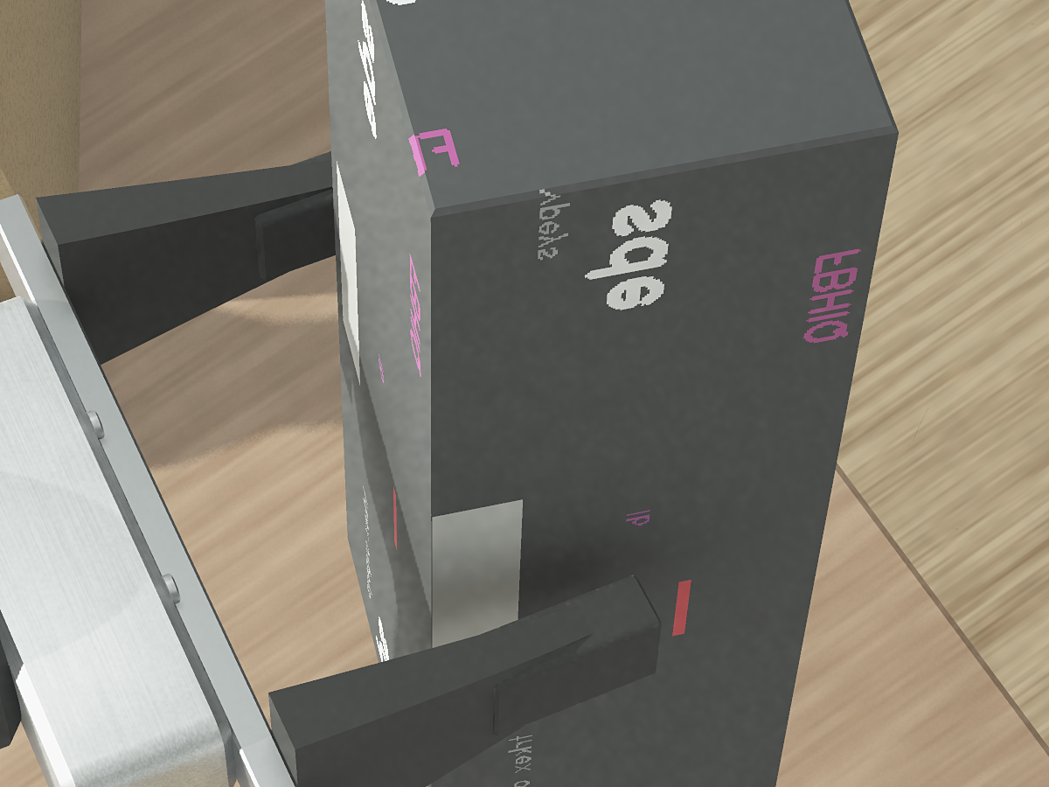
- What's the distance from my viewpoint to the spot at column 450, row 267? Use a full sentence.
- Along the camera's viewing axis, the spot at column 450, row 267 is 19 inches out.
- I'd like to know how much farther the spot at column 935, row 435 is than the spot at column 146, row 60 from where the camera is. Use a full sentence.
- Along the optical axis, the spot at column 935, row 435 is offset behind the spot at column 146, row 60 by 36 inches.
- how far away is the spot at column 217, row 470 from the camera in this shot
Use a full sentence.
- From the lens, the spot at column 217, row 470 is about 38 inches away.
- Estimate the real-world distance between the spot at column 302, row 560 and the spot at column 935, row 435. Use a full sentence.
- A straight line from the spot at column 302, row 560 to the spot at column 935, row 435 would be 39 inches long.
